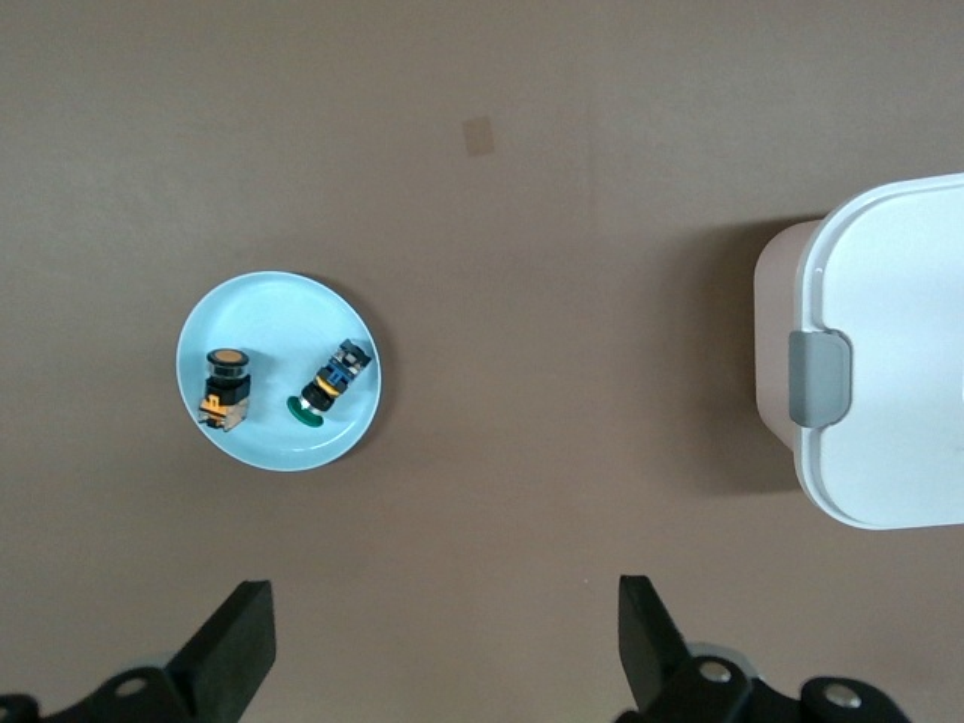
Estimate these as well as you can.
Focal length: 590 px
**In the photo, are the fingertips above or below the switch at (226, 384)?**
The fingertips appear below the switch at (226, 384) in the photo.

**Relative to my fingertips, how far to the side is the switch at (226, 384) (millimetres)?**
For the switch at (226, 384): 219 millimetres to the left.

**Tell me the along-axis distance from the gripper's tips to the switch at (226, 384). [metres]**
0.348 metres.

